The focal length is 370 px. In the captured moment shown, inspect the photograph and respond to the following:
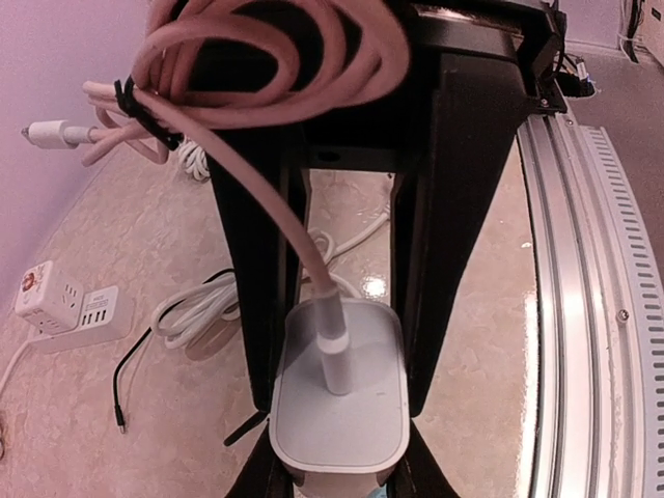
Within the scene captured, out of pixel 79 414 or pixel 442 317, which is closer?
pixel 442 317

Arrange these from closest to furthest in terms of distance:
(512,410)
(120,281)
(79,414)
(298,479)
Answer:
(298,479), (512,410), (79,414), (120,281)

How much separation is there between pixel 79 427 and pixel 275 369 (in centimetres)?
35.2

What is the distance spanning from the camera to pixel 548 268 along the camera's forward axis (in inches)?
11.14

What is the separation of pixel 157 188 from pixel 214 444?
1.274 feet

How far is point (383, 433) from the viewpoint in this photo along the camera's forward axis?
64 mm

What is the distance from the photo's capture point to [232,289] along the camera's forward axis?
314 millimetres

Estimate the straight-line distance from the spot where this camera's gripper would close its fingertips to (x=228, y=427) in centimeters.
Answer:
20.6

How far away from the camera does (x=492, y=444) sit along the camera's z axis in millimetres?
211

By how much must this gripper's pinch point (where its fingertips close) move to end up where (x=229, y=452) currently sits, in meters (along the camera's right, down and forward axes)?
(-0.081, 0.106, 0.152)

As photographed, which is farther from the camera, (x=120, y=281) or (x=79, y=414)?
(x=120, y=281)

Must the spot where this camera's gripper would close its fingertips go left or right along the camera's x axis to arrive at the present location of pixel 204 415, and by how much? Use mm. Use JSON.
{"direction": "left", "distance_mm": 107}

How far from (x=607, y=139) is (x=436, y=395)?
0.38m

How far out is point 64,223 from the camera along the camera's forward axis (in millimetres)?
523

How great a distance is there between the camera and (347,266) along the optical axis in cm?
33.5

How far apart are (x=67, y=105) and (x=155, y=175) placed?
27.4 cm

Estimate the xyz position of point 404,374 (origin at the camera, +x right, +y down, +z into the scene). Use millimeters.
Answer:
(15, 26, 73)

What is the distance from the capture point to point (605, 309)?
24.3 centimetres

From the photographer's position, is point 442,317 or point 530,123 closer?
point 442,317

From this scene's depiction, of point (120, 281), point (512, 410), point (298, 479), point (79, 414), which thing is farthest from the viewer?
point (120, 281)

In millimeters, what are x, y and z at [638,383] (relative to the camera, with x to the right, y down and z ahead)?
(233, 102, 198)

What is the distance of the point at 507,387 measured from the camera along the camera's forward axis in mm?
233

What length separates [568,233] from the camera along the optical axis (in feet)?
0.98

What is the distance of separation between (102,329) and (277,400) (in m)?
0.34

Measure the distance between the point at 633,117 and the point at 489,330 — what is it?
412 mm

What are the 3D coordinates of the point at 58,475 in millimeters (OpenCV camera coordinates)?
(-277, 229, 246)

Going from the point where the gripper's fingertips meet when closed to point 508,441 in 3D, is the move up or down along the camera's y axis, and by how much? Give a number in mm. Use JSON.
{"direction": "down", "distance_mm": 82}
